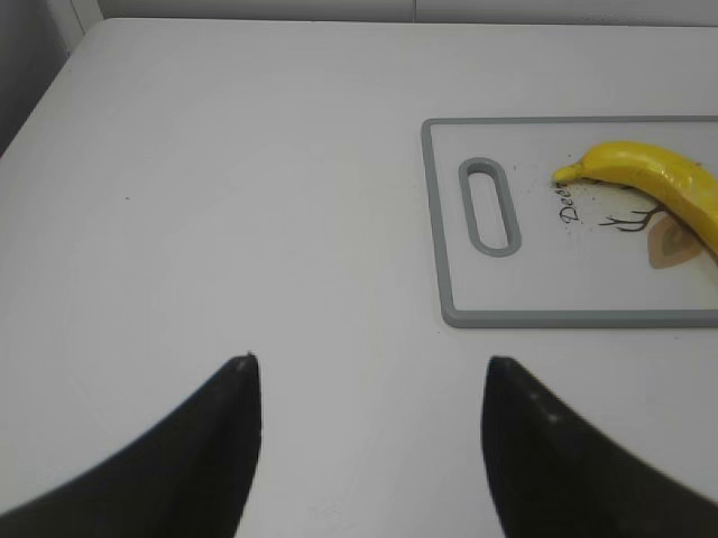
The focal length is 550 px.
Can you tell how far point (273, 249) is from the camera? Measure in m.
0.428 m

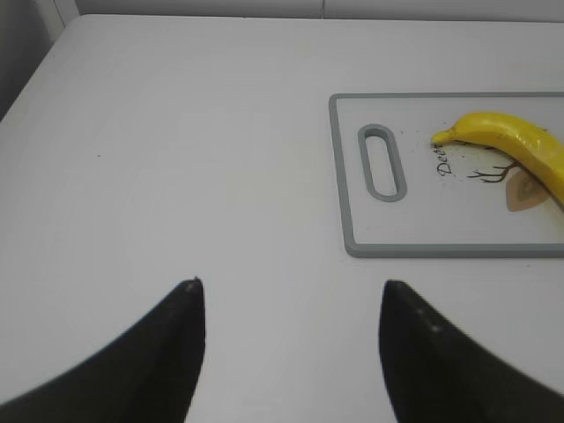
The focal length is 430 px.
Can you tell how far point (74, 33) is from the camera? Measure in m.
0.625 m

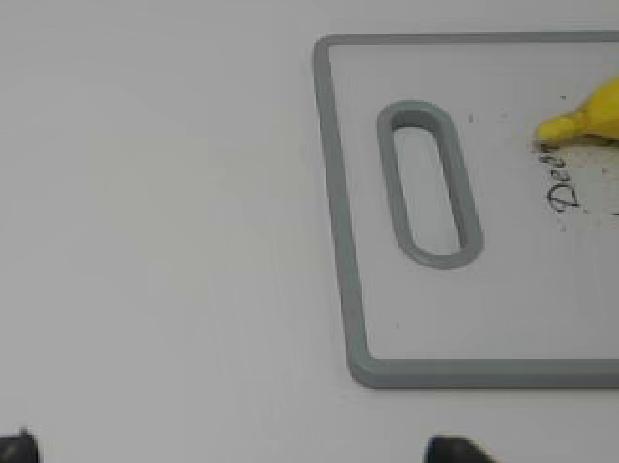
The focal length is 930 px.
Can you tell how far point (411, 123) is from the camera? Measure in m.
0.493 m

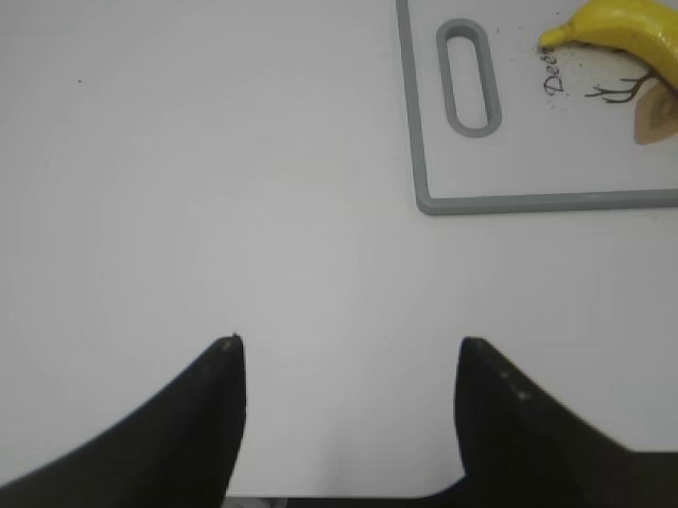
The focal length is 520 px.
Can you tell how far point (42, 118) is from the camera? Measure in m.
0.389 m

